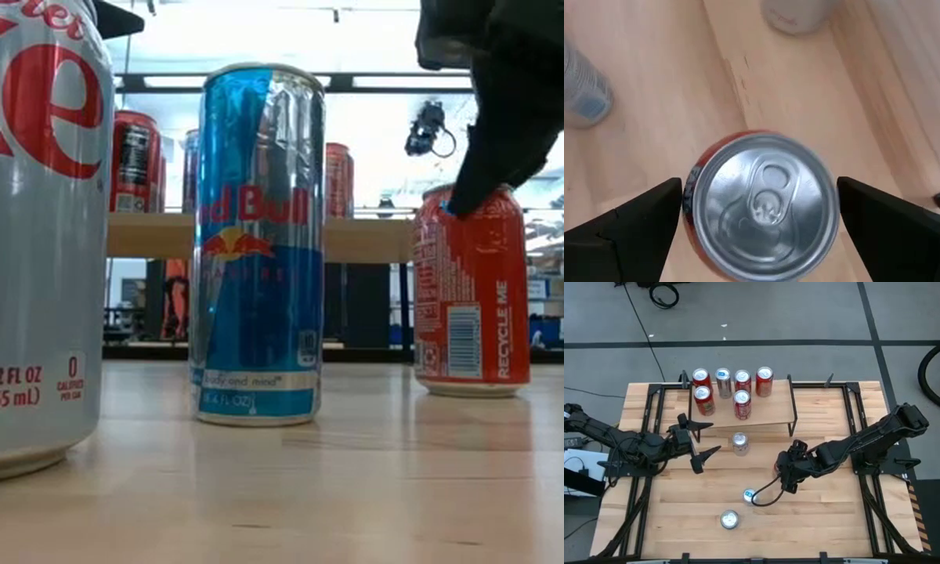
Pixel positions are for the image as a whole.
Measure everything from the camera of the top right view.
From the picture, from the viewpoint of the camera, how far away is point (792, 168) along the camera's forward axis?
0.309 ft

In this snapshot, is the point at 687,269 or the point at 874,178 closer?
the point at 687,269

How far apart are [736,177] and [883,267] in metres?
0.05

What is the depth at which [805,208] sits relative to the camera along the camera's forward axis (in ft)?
0.30

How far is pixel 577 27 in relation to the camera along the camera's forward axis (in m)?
0.22

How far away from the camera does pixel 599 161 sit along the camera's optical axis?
0.20 m

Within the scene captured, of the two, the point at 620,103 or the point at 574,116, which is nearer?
the point at 574,116

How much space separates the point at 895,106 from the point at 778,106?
11.3 cm

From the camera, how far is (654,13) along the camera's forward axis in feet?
0.77

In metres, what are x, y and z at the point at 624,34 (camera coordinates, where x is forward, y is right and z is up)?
(0.227, -0.117, 0.098)

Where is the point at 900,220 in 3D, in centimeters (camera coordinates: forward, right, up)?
(7.2, 4.1, -2.2)

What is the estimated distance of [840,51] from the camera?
253 mm

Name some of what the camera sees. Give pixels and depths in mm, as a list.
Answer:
- upright red aluminium drink can [762,205]: 90 mm

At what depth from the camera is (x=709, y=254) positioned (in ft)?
0.27

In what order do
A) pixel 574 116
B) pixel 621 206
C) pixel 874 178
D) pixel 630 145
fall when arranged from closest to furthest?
pixel 621 206, pixel 574 116, pixel 630 145, pixel 874 178

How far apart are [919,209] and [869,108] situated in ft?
0.61

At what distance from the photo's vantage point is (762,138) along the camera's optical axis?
9.4 centimetres

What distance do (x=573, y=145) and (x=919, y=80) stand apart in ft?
1.06
